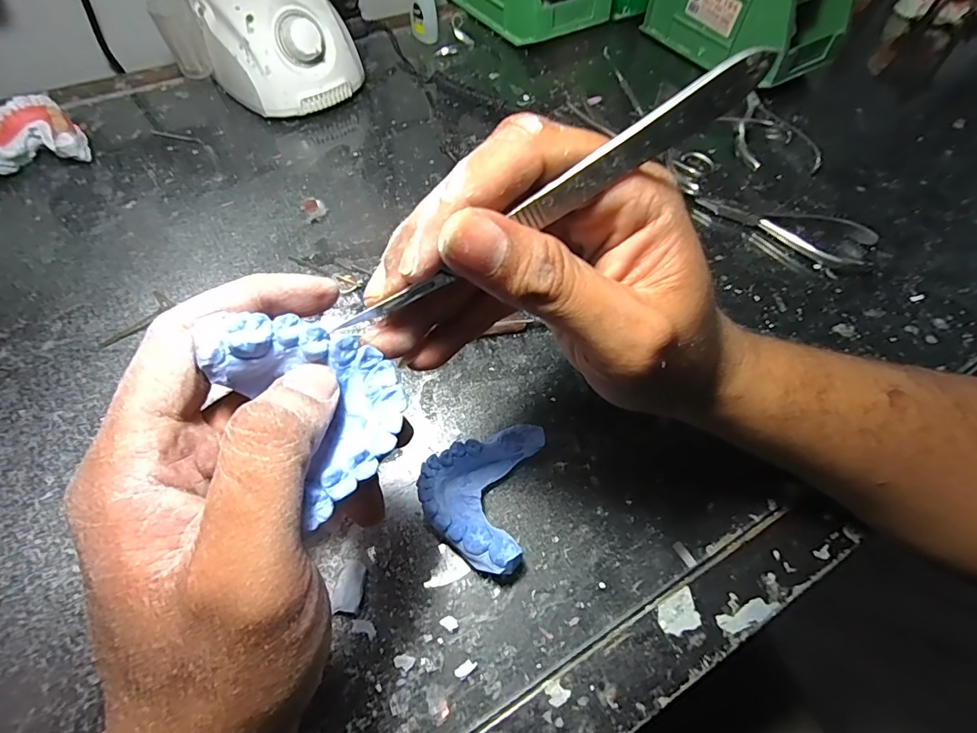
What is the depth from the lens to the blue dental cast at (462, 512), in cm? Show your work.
Opposite edges: (501, 430), (501, 577)
Physical span parallel to the image plane ≈ 7.2 cm
Span in the image = 577 - 430 = 147 px
Focal length ≈ 460 px
Depth = focal length * physical span / span in the image = 460 * 7.2 / 147 = 22.5 cm
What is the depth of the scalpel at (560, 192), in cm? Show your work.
Opposite edges: (337, 330), (767, 46)
Physical span parallel to the image plane ≈ 14.5 cm
Span in the image = sqrt((767 - 337)^2 + (330 - 46)^2) = 515 px
Depth = focal length * physical span / span in the image = 460 * 14.5 / 515 = 13.0 cm
